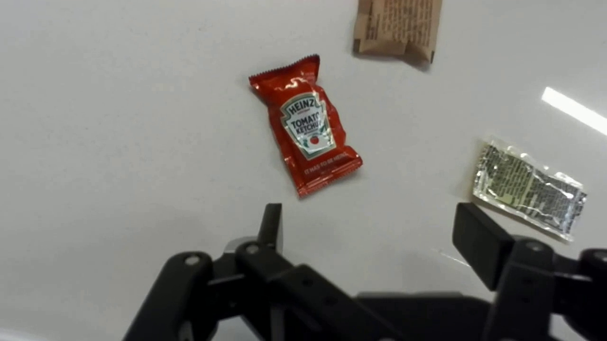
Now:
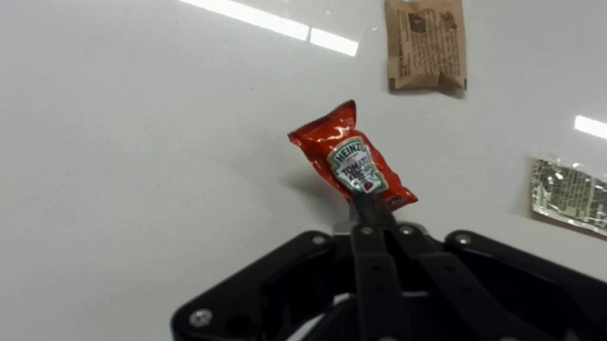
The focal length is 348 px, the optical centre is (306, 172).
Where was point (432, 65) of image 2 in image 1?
[401, 31]
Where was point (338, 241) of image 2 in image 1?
on the gripper
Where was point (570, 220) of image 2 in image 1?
[503, 206]
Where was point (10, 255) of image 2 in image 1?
out of view
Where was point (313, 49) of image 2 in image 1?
out of view
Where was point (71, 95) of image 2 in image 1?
out of view
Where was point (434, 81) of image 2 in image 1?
[401, 49]
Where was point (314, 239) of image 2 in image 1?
on the gripper
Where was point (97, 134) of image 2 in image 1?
[17, 58]
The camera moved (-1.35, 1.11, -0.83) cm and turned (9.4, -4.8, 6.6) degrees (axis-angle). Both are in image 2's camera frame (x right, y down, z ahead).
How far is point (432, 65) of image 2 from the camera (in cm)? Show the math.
Same point in image 1: (401, 31)
Lens distortion: small
With the camera's turn undone = (401, 31) rotated by (-9.4, 4.8, -6.6) degrees = (414, 80)
Shift in x = 414 − 432 = -18 px
Pixels from centre = 414 − 306 = 108 px
Depth = (focal length × move right − pixels from centre × move ahead) ÷ shift = (348 × (-1.35) − 108 × (-0.83)) ÷ (-18) = (-469.8 − (-89.64)) ÷ (-18) = -380.16 ÷ (-18) = 21.1 cm
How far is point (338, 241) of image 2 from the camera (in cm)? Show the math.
Same point in image 1: it moves with the camera, so can't triangulate
Depth ≈ 13.0 cm
